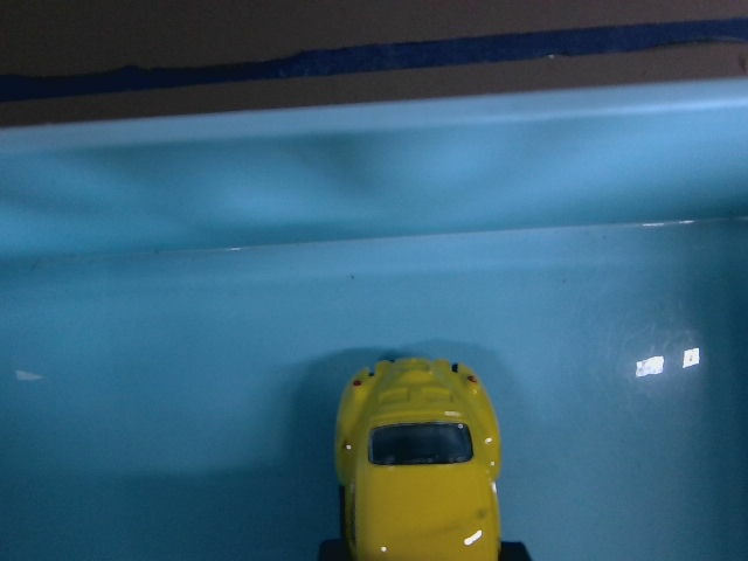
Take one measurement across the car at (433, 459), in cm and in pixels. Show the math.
Actual size ≈ 4.3 cm
Edge pixels: (336, 459), (500, 459)
Size in pixels = 500 - 336 = 164 px
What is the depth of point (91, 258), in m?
0.190
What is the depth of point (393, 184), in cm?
12.2
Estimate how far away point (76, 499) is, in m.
0.186
